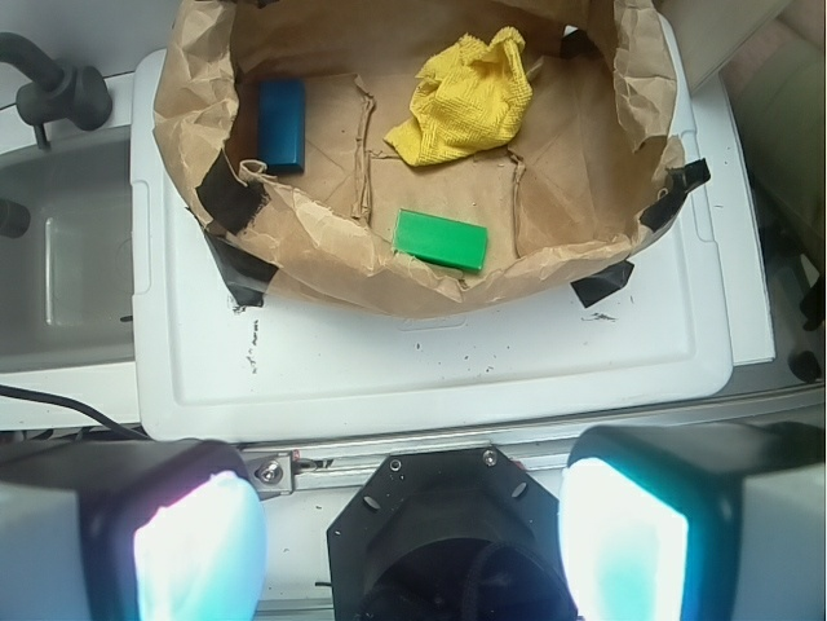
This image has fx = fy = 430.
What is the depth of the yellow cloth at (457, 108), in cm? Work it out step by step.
Real size ≈ 6.9 cm
Edges: (448, 49), (465, 157)
Apparent size = √((465 − 448)² + (157 − 49)²) = 109 px
Depth = focal length × real size ÷ apparent size = 430 × 6.9 ÷ 109 = 27.2 cm
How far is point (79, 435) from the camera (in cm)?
30.3
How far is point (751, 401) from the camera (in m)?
0.267
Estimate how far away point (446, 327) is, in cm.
28.6
